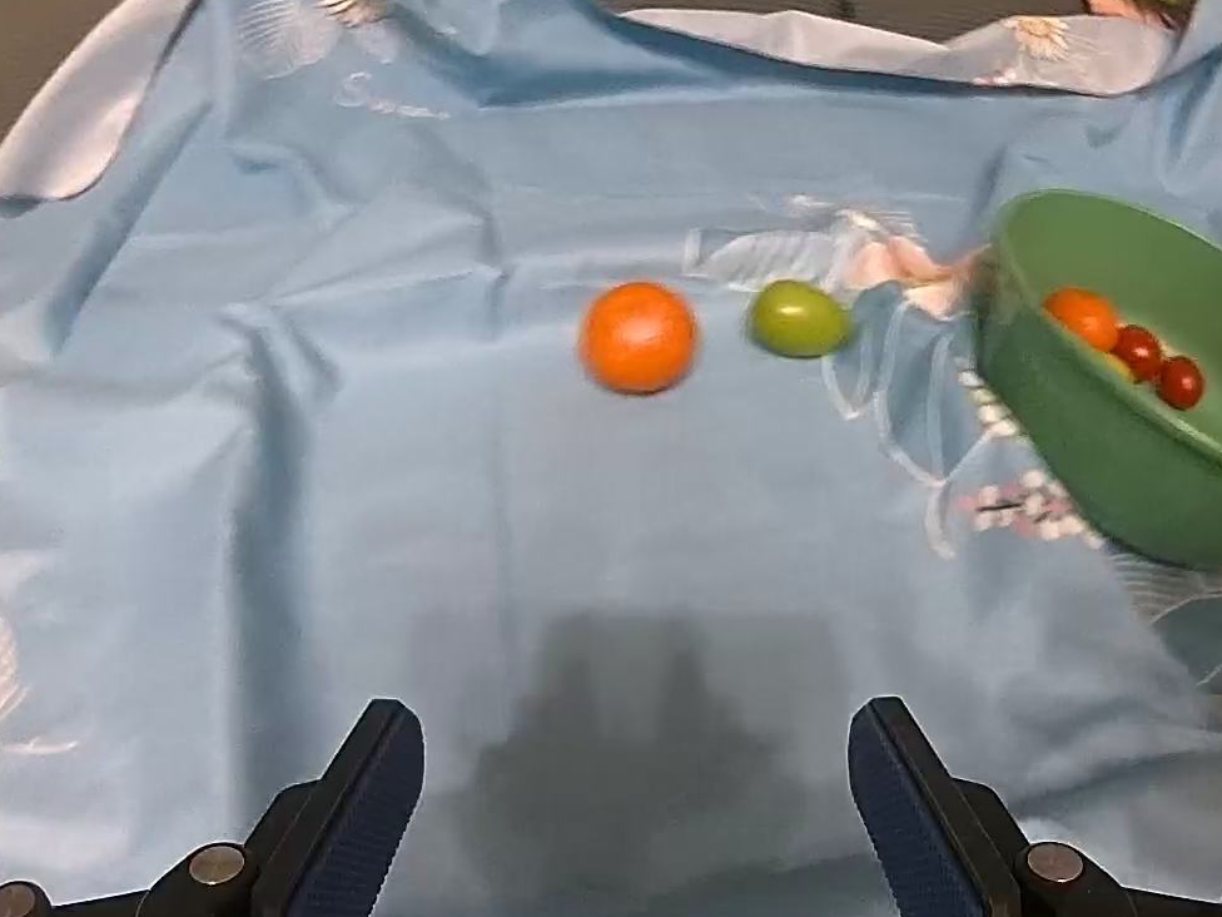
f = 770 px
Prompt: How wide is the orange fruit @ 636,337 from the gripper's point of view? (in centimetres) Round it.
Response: Approximately 5cm.

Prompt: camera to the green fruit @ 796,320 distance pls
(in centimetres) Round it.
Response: That's 32cm.

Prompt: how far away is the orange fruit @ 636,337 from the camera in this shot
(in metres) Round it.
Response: 0.29m from the camera.

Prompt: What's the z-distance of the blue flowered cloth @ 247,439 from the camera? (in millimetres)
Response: I'd estimate 247mm.

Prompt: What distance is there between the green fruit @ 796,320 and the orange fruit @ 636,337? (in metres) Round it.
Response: Best guess: 0.08m.

